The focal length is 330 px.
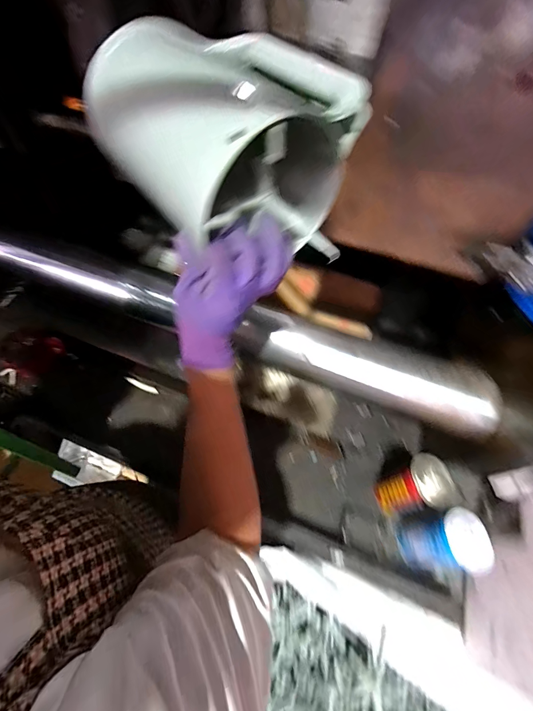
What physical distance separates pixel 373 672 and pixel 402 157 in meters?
0.813

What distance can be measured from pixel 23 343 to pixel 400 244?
0.859m

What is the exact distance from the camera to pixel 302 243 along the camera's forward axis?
36.2 cm

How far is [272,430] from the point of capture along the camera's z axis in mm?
758

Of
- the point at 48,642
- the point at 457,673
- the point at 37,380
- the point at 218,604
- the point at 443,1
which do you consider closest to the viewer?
the point at 48,642

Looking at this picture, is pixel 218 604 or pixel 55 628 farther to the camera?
pixel 218 604

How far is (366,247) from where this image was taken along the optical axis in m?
0.582

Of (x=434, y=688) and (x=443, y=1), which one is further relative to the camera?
(x=434, y=688)

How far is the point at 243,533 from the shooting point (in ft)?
1.085

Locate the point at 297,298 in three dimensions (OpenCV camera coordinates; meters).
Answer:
(0.110, -0.225, 1.228)

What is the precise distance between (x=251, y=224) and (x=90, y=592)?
312mm

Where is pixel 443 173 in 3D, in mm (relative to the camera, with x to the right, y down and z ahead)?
(235, -249, 439)

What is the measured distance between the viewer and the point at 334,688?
0.604 meters

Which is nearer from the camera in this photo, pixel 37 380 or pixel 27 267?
pixel 27 267

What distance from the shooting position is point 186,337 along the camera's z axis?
0.324 m

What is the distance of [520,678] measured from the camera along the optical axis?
19.66 inches

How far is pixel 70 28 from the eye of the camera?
0.479 metres

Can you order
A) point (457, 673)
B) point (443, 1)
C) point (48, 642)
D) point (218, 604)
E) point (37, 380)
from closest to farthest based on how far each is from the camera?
point (48, 642) < point (218, 604) < point (443, 1) < point (457, 673) < point (37, 380)

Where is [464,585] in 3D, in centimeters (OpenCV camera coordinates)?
(35.5, 41.3, 66.4)

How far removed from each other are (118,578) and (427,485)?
0.485 m

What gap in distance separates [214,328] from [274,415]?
479 mm

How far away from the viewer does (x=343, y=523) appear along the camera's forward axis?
2.199 feet

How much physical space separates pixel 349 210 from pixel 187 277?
34.9cm
